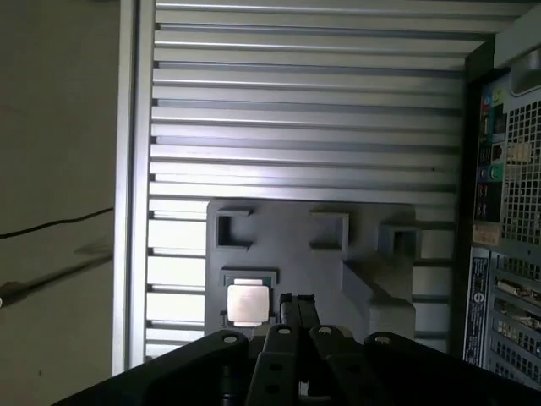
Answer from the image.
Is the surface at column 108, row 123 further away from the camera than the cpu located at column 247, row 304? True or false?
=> true
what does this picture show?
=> a robot gripper's view of a grey fixture holding a square metallic chip on a slotted metal table, next to a computer case.
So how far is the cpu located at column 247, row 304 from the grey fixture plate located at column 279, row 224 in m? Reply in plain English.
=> It comes to 0.087 metres.
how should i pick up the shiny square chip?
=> gently, by its edges
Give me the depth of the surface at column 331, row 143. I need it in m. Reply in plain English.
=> 0.352 metres or so.
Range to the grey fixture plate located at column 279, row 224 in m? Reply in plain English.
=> It's 0.349 metres away.
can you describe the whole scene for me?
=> a black gripper reaches in from the bottom over a grey moulded fixture sitting on a ridged metal surface. a shiny square chip-like piece rests in one of the fixture's pockets, and the back of a computer case with ports and vents stands on the right. off to the left is a plain floor with a dark cable on it.
